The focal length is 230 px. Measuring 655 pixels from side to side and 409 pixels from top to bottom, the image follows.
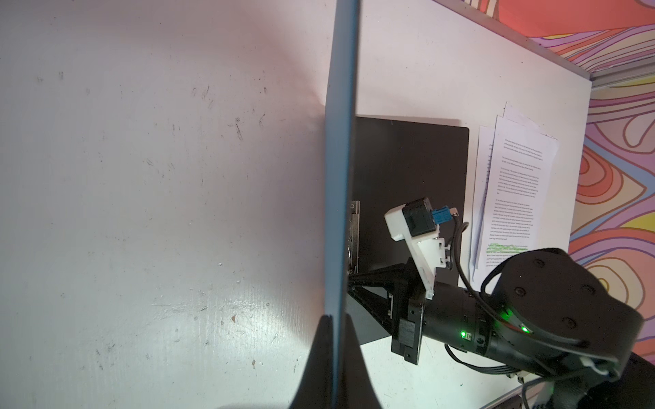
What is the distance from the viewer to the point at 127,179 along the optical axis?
0.692ft

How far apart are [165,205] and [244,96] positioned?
13.1cm

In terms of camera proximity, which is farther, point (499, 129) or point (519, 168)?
point (519, 168)

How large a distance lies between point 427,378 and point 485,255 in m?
0.241

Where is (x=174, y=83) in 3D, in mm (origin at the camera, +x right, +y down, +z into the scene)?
(-148, -105, 218)

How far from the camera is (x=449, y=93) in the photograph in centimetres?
36.4

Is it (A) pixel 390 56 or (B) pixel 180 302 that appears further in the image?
(A) pixel 390 56

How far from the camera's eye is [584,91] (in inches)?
21.32

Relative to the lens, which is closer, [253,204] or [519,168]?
[253,204]

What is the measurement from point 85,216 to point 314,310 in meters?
0.252

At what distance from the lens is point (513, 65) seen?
0.425m

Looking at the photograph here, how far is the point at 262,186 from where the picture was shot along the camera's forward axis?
0.853ft

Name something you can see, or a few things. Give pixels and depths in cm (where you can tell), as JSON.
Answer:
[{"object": "files", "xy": [510, 191], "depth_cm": 45.9}, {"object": "metal clip", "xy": [354, 230]}]

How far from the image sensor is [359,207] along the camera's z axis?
311mm

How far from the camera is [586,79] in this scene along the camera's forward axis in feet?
1.768

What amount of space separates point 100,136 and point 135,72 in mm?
61

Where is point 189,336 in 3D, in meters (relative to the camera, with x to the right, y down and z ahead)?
(-0.150, 0.136, 0.245)

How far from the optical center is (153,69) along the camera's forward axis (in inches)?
8.30
